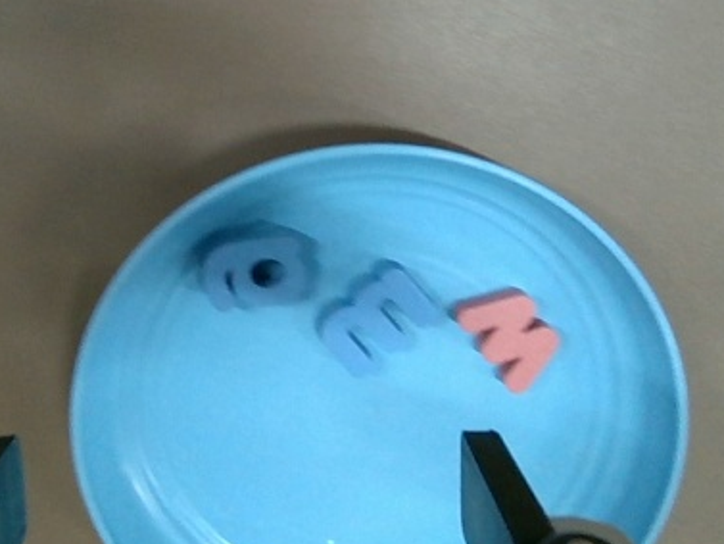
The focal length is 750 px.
Looking through the gripper camera, what's the vertical distance between the gripper's aim line and the blue plate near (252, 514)? Round it. Spell it out.
seven centimetres down
From the fingertips, how far forward (along the gripper axis) is the blue plate? Round it. Spell it out.
ten centimetres
